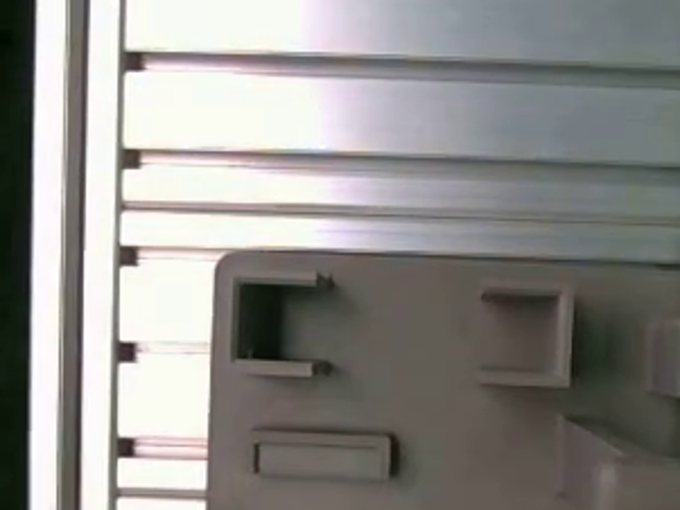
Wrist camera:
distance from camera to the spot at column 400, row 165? 0.374 m
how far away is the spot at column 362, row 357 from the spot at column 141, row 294 0.096 m
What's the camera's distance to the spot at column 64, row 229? 0.388 m
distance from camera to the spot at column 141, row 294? 0.382 m
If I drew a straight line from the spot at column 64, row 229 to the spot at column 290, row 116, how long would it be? 0.104 m
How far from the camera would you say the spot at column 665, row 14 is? 0.366 m
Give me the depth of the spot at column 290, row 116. 0.381 m
